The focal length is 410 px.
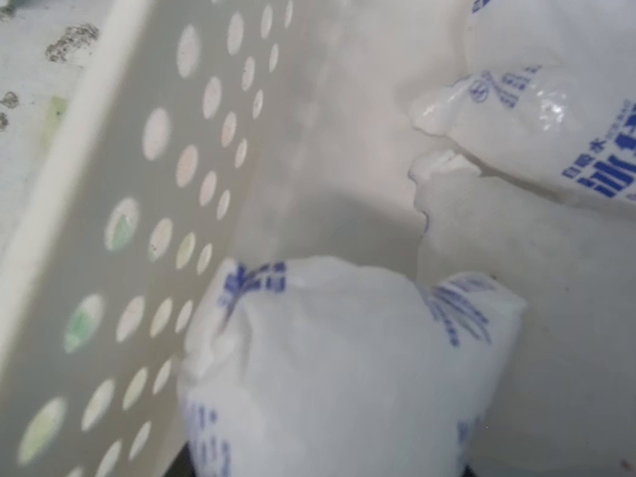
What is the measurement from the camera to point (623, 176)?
109mm

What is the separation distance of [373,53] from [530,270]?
8.5cm

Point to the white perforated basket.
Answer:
(123, 145)

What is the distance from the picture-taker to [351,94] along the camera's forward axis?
0.462ft

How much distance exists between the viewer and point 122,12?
59 mm

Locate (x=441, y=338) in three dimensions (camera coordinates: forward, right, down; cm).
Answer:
(7.4, 2.2, 1.6)

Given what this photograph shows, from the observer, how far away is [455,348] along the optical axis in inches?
2.92

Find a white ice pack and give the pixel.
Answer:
[335,383]

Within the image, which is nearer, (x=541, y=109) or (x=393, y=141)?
(x=541, y=109)

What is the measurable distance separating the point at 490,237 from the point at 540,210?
16mm

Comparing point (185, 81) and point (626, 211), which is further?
point (626, 211)

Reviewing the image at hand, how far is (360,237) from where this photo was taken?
0.135 m

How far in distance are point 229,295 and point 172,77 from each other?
3.8cm

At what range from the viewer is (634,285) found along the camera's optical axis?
11.5cm

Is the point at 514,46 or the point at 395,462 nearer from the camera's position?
the point at 395,462

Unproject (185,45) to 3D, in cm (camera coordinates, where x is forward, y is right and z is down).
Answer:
(7.3, -2.5, -3.4)

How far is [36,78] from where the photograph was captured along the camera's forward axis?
143mm

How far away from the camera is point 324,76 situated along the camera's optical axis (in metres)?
0.142

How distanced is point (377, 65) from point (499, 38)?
0.043 meters
